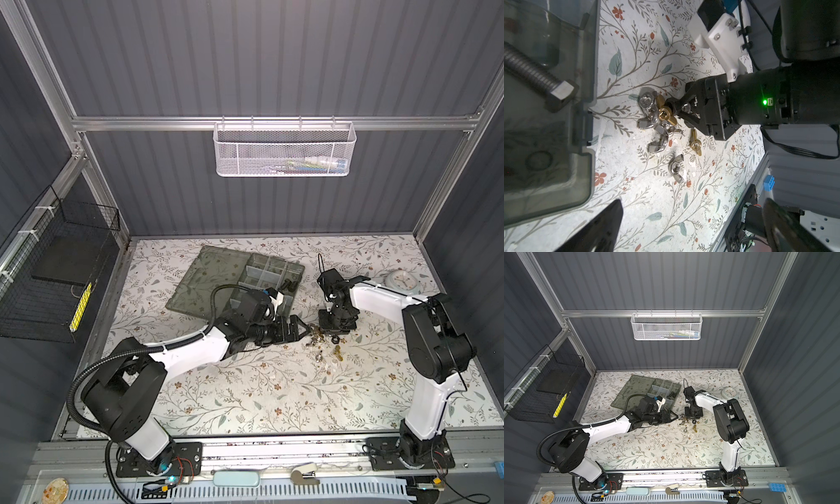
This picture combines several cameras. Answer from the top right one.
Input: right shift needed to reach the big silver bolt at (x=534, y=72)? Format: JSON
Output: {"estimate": false}
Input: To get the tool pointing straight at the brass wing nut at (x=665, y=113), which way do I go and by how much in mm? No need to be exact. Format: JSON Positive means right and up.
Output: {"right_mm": -37, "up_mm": 10}
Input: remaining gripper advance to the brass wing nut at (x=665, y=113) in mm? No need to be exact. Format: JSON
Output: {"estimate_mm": 132}
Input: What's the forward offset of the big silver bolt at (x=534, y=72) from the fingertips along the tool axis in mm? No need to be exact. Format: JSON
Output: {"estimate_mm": 54}
